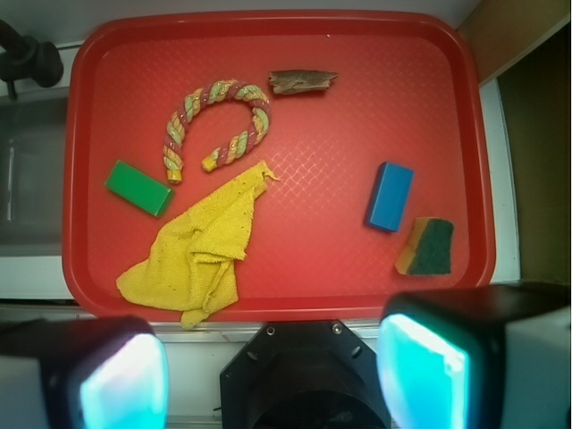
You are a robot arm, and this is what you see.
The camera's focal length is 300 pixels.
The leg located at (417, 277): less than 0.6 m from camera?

Not in the image.

